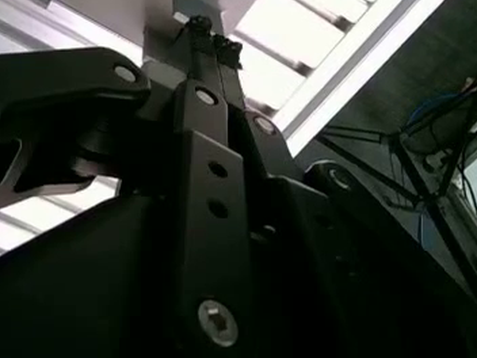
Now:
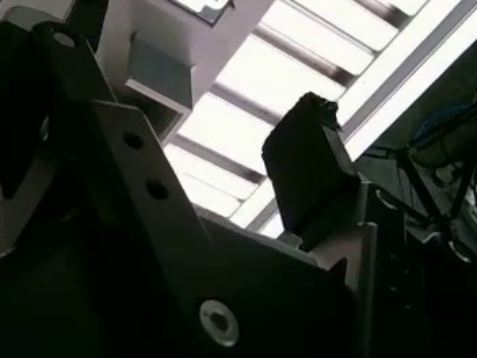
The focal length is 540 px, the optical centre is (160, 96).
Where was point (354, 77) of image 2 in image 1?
[351, 25]
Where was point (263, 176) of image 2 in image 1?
[275, 111]
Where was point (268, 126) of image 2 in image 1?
[281, 66]
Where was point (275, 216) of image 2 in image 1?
hidden
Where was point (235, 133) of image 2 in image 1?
[253, 72]
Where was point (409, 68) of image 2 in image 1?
[397, 17]
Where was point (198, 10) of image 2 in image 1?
out of view
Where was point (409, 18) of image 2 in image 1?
out of view
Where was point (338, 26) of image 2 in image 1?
out of view
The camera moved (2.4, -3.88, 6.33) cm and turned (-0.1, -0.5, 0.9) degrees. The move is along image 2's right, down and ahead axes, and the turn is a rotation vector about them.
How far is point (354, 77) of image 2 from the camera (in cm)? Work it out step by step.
In image 1: (351, 25)
Lens distortion: small
Corrected for the turn = (351, 25) rotated by (0.1, 0.5, -0.9) degrees = (355, 21)
Shift in y = 21 - 77 = -56 px
Pixels from centre = 21 - 96 = -75 px
Depth = (focal length * move down - pixels from centre * move ahead) / shift = (540 * (-3.88) - (-75) * 6.33) / (-56) = (-2095.2 - (-474.75)) / (-56) = -1620.45 / (-56) = 28.9 cm
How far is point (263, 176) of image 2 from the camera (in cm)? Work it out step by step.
In image 1: (275, 111)
Lens distortion: small
Corrected for the turn = (275, 111) rotated by (0.1, 0.5, -0.9) degrees = (280, 108)
Shift in y = 108 - 176 = -68 px
Pixels from centre = 108 - 96 = 12 px
Depth = (focal length * move down - pixels from centre * move ahead) / shift = (540 * (-3.88) - 12 * 6.33) / (-68) = (-2095.2 - 75.96) / (-68) = -2171.16 / (-68) = 31.9 cm
